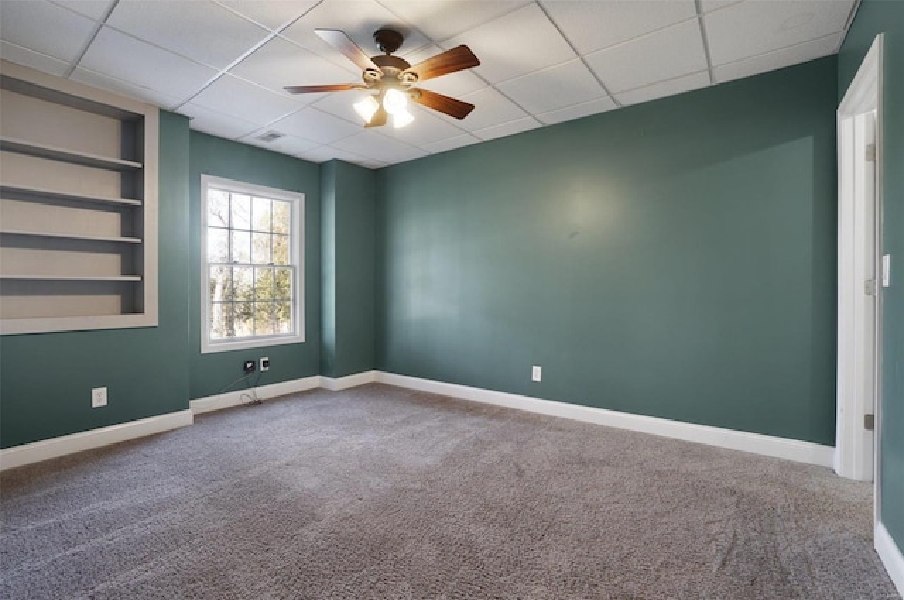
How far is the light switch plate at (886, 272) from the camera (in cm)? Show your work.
Edge pixels: (886, 253), (886, 287)
Actual size ≈ 13.9 cm
Size in pixels = 287 − 253 = 34 px
Focal length ≈ 420 px
Depth = focal length × actual size / size in pixels = 420 × 13.9 / 34 = 171.7 cm
